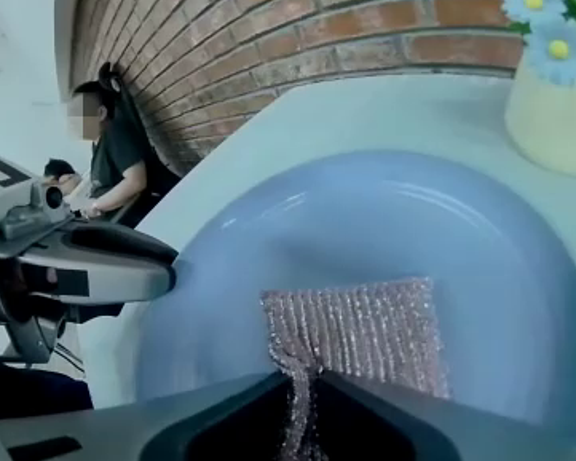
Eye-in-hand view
Prompt: the depth at the point at (230,85)?
Response: Around 24.7 inches

Prompt: How much extra distance from the camera does the point at (256,96) have compared with the point at (118,366)?
Response: Around 16.8 inches

Prompt: Checking: how far is the point at (465,361) from my camera right now?
Response: Around 3.4 inches

Prompt: Need depth of the scrubber at pixel (356,326) from the camera.
Response: Around 4.3 inches

